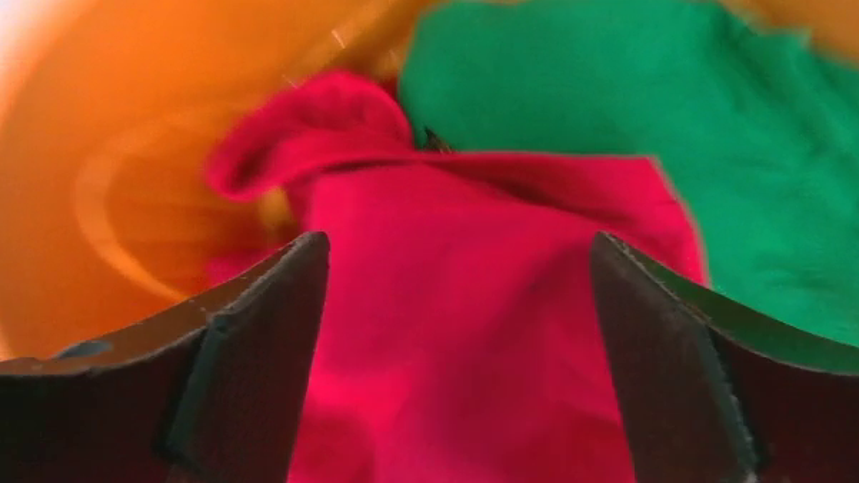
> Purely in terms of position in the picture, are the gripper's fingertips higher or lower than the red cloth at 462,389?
Higher
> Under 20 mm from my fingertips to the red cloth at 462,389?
No
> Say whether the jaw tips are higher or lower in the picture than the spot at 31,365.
Higher
